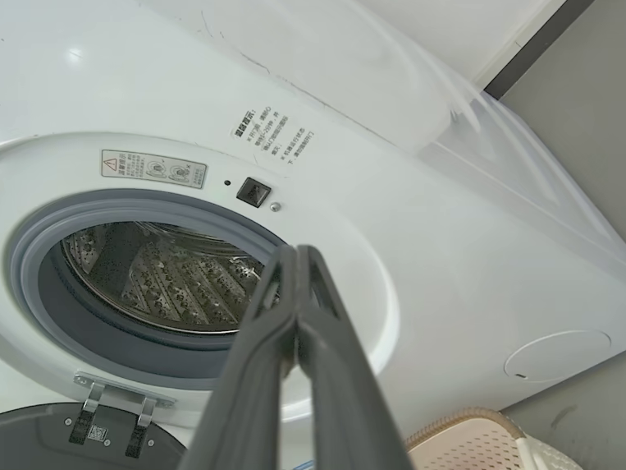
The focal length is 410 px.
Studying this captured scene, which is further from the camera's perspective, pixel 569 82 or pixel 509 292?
pixel 569 82

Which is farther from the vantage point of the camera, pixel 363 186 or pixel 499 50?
pixel 499 50

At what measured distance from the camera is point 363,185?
0.306 m

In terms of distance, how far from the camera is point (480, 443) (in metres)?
0.505

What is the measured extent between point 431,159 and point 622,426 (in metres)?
0.413

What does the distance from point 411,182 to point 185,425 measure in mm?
521

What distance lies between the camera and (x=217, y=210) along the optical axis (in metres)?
0.349

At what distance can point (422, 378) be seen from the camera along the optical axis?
0.502 m

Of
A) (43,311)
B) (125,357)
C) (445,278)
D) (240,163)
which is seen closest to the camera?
(240,163)

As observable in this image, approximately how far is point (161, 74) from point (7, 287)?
335 millimetres

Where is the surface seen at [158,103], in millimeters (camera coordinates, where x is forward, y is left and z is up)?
(259, 102, 87)

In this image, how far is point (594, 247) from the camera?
0.414m

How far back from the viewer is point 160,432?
56.5 centimetres

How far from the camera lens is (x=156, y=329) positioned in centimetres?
61.0

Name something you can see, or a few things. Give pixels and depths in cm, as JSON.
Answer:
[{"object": "washing machine", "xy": [342, 190], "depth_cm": 30.7}]

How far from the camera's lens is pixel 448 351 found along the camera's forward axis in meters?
0.461

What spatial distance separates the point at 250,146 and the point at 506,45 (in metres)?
0.766

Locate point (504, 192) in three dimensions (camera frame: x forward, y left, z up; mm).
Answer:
(360, -167, 38)
